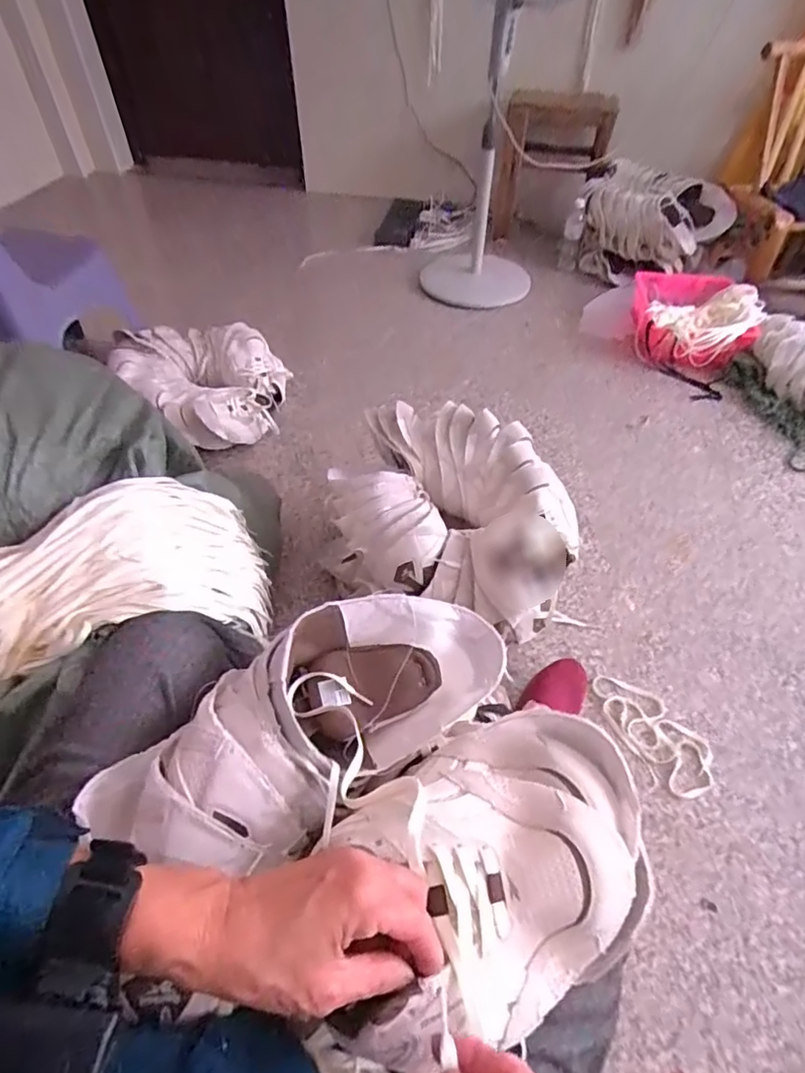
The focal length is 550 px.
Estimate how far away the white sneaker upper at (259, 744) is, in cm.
45.9
